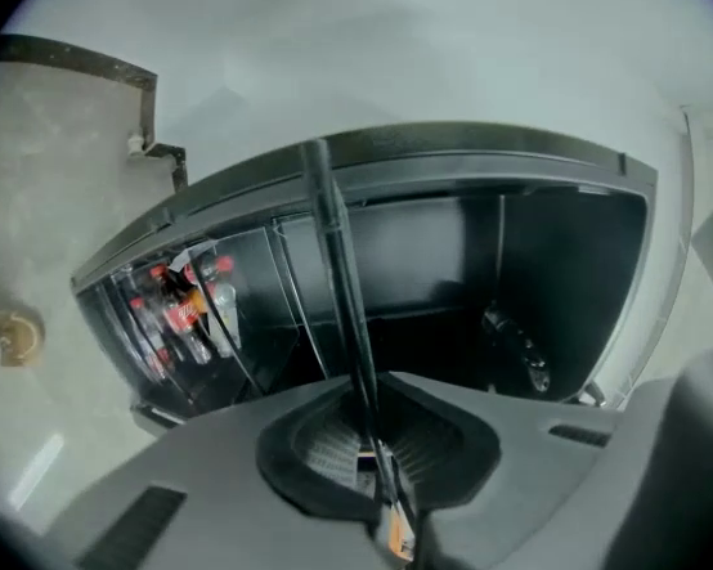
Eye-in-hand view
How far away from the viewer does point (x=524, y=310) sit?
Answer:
approx. 311 millimeters
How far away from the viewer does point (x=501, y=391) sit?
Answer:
approx. 246 millimeters
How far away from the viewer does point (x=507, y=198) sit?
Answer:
approx. 326 millimeters
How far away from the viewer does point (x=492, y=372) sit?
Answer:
approx. 280 millimeters
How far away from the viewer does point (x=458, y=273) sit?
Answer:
approx. 424 millimeters
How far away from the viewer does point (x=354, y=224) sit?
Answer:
approx. 409 millimeters
